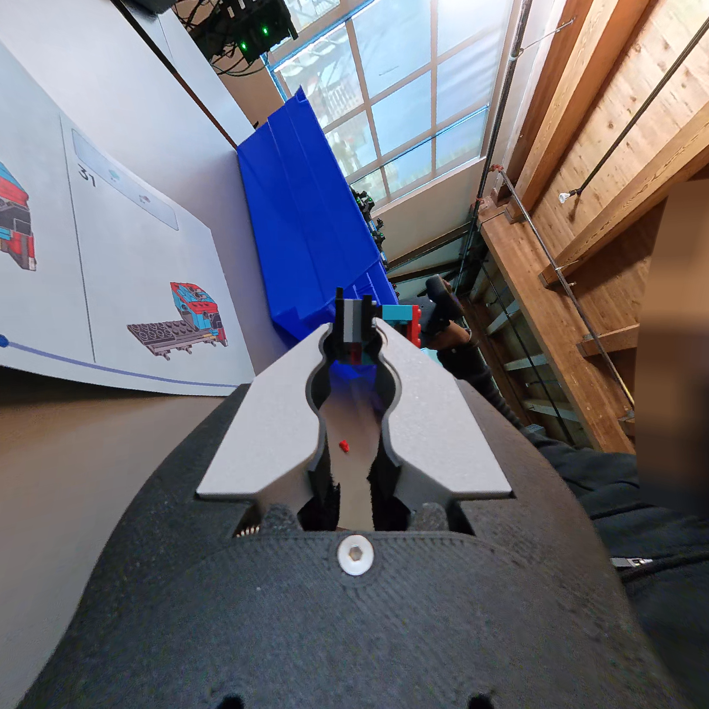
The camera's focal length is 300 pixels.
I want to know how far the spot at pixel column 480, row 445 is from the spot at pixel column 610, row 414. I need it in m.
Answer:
~5.609 m
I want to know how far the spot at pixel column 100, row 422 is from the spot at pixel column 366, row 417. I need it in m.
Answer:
~0.344 m
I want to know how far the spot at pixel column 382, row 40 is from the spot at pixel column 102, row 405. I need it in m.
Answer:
~3.486 m
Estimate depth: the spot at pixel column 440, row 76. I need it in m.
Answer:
Estimated at 2.868 m.
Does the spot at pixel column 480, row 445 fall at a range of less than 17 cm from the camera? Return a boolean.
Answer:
true
